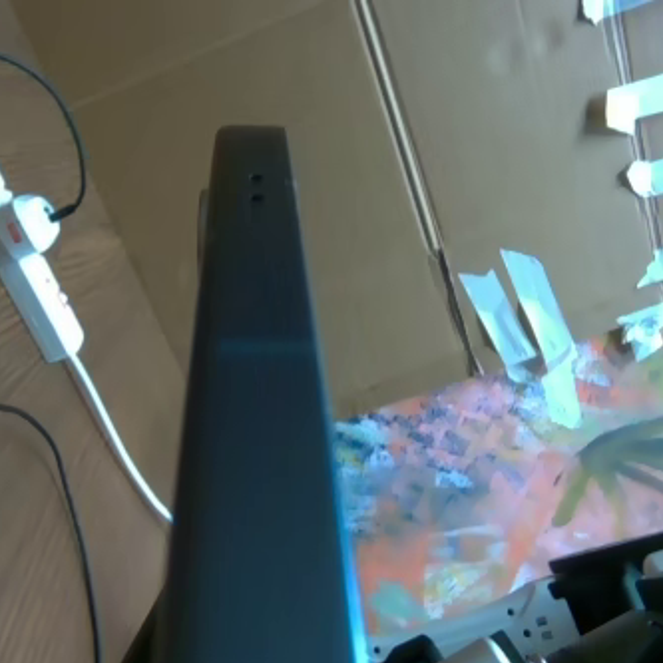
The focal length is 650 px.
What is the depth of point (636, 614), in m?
0.264
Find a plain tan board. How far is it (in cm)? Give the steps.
Position in the image: (502, 66)
Edge pixels: (427, 183), (606, 135)
Size in the image = √((606 - 427)² + (183 - 135)²) = 185 px
Physical size ≈ 25.9 cm
Distance from the camera = focal length × physical size / size in the image = 650 × 25.9 / 185 = 91.0 cm
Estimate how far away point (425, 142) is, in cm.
92.4
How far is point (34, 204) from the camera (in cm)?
57.6
